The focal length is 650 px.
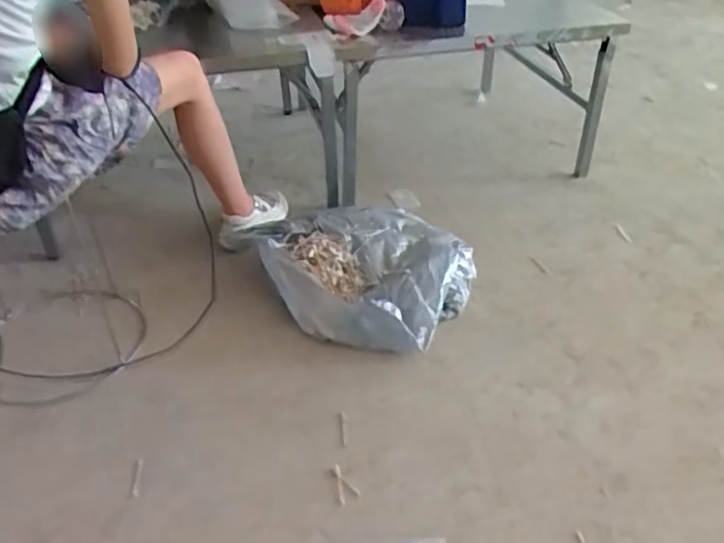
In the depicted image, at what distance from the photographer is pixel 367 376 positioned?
135.7cm

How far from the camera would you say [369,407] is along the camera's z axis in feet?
4.268

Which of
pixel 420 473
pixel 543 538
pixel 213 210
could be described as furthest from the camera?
pixel 213 210

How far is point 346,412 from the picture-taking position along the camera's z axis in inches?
51.05

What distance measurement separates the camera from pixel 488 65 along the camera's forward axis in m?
2.112

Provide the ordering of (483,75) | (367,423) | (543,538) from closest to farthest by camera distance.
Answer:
(543,538) → (367,423) → (483,75)

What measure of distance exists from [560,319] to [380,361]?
0.452 meters

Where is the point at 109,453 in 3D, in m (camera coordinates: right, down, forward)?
(-0.454, 0.328, 1.169)

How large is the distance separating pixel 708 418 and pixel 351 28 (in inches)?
44.40

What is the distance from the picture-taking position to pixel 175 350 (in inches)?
54.49

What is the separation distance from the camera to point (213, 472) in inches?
47.49

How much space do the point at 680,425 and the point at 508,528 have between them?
0.444m

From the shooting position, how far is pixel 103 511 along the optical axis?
1.060m

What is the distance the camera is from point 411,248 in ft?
4.984

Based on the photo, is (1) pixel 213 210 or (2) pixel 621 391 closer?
(2) pixel 621 391

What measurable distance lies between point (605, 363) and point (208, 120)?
3.290 ft

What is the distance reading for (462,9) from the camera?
156.7cm

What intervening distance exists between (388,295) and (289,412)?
335 millimetres

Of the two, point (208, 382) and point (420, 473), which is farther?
point (208, 382)

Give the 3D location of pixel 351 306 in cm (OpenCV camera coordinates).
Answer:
(-2.3, 7.6, 141.1)

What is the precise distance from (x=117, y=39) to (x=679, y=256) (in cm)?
140.7

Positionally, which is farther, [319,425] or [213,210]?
[213,210]

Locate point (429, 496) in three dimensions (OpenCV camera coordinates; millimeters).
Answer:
(116, 388, 1118)
